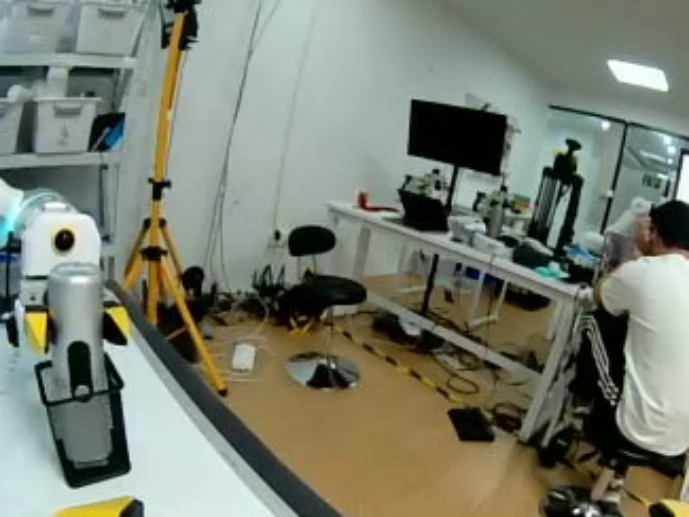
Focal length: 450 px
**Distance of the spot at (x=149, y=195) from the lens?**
2.396 metres, roughly.

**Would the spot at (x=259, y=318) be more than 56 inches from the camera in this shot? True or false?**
True

